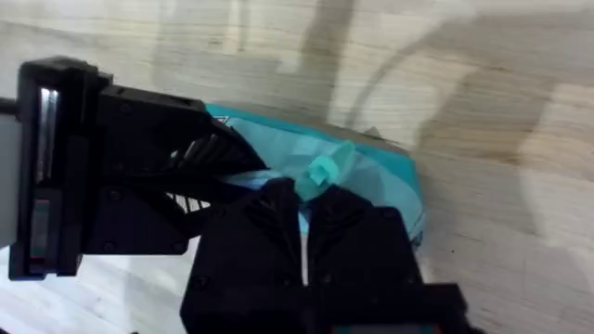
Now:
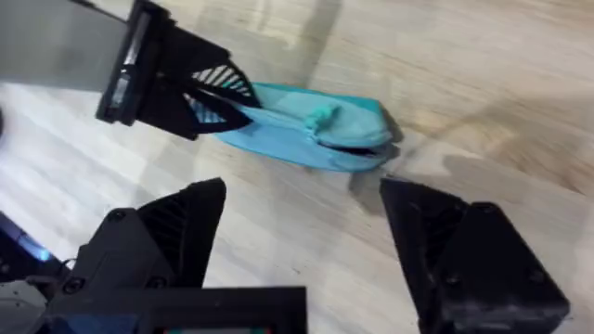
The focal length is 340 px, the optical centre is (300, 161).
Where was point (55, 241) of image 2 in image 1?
out of view
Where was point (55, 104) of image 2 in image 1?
hidden
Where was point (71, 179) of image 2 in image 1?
hidden
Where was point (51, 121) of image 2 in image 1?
hidden
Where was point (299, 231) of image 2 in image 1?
hidden
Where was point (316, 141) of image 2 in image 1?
moved
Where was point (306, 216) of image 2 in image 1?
hidden
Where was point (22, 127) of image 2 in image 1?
out of view
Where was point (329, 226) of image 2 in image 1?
hidden
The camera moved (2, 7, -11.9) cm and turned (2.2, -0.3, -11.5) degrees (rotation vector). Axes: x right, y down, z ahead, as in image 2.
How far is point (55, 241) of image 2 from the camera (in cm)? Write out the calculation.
In image 1: out of view, so can't triangulate
Depth by eye ≈ 64.1 cm
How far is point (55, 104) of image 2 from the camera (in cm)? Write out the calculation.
In image 1: hidden, so can't triangulate
Depth by eye ≈ 61.1 cm
